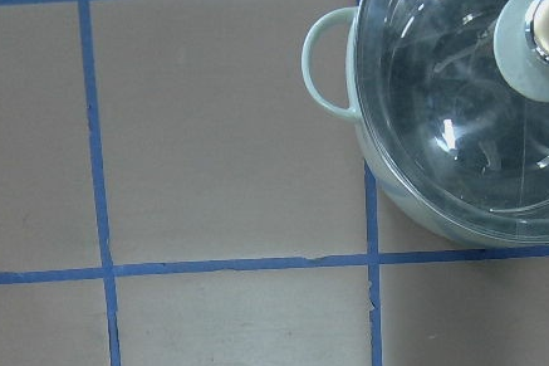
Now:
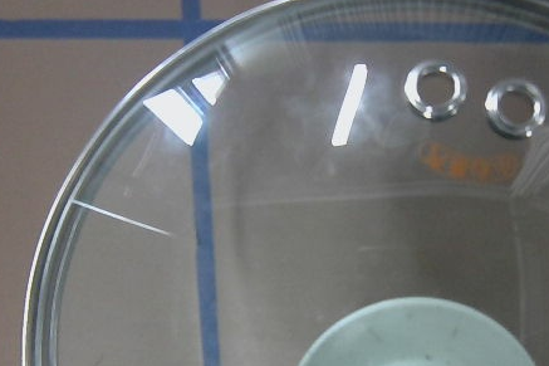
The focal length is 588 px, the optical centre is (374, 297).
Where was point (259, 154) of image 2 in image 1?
[121, 71]
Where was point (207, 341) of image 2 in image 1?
[97, 197]
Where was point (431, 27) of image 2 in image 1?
out of view
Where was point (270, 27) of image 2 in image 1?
out of view
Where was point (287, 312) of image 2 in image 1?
[146, 174]
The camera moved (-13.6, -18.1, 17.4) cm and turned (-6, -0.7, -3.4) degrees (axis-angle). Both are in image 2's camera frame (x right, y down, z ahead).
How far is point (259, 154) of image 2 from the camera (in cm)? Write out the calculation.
In image 1: (121, 71)
Lens distortion: small
Without the rotation = (121, 71) rotated by (6, 0.7, 3.4) degrees = (134, -17)
Parallax in y = -17 - 154 = -171 px
Pixels from centre = -17 - 297 = -314 px
Depth = (focal length * move down - pixels from centre * move ahead) / parallax = (588 * (-18.1) - (-314) * 17.4) / (-171) = (-10642.8 - (-5463.6)) / (-171) = -5179.2 / (-171) = 30.3 cm
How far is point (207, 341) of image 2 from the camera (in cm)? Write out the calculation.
In image 1: (97, 197)
Lens distortion: small
Without the rotation = (97, 197) rotated by (6, 0.7, 3.4) degrees = (107, 116)
Parallax in y = 116 - 341 = -225 px
Pixels from centre = 116 - 297 = -181 px
Depth = (focal length * move down - pixels from centre * move ahead) / parallax = (588 * (-18.1) - (-181) * 17.4) / (-225) = (-10642.8 - (-3149.4)) / (-225) = -7493.4 / (-225) = 33.3 cm
